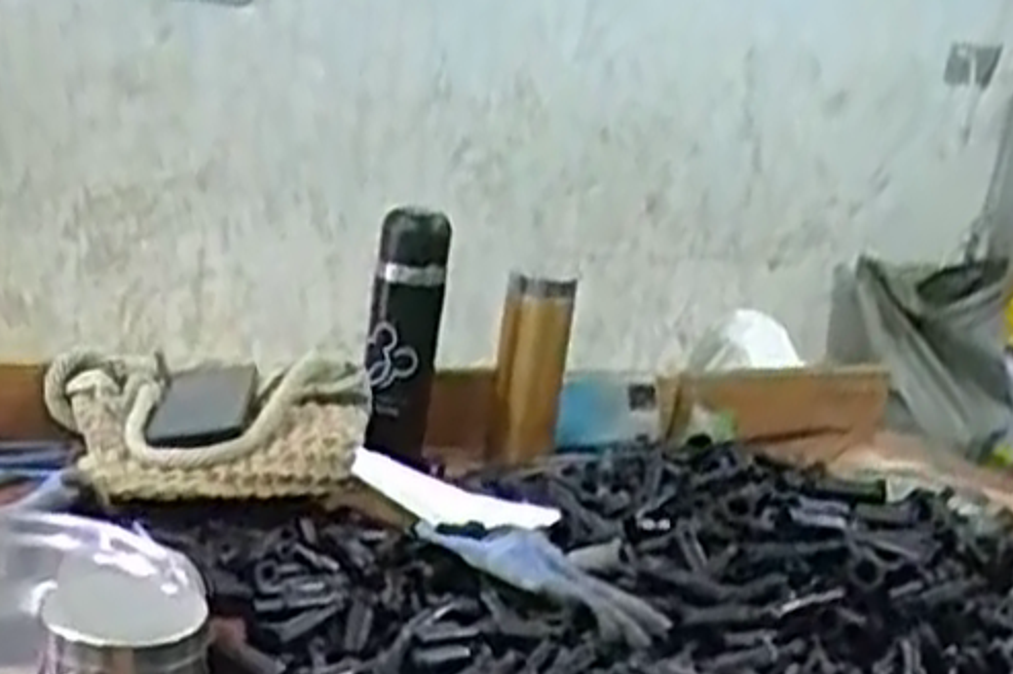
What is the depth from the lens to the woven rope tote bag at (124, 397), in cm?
111.3
